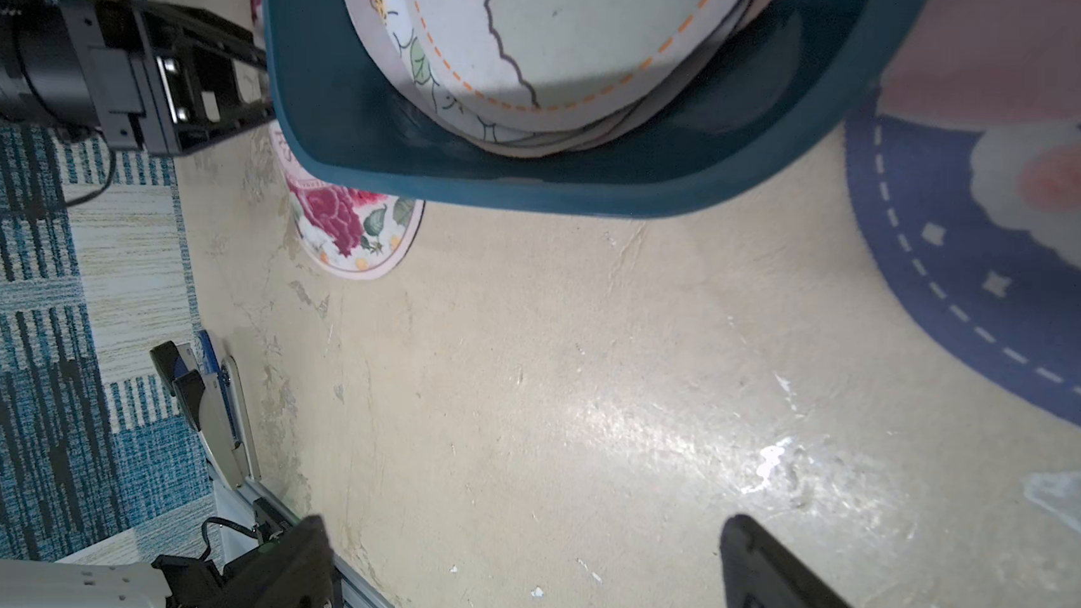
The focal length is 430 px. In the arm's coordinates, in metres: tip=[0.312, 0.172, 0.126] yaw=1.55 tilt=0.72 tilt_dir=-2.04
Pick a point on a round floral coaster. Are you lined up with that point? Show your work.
Round floral coaster: at (358, 228)
Going straight down, the gripper lands at: (693, 392)
Error right in the image ≈ -0.252 m
Error up in the image ≈ 0.063 m
Image right, in the arm's axes = (cos(yaw), sin(yaw)) = (cos(1.55), sin(1.55)) = (0.021, 1.000)
Image up, in the arm's axes = (-sin(yaw), cos(yaw)) = (-1.000, 0.021)
Move = error right · image right + error up · image up = -0.252 · (0.021, 1.000) + 0.063 · (-1.000, 0.021) = (-0.068, -0.251) m
Target = tip + move = (0.312, 0.172) + (-0.068, -0.251) = (0.244, -0.079) m
Length of the move = √((-0.068)² + (-0.251)²) = 0.260 m
Lined up (within 0.02 m)? 0.260 ≥ 0.02, so no
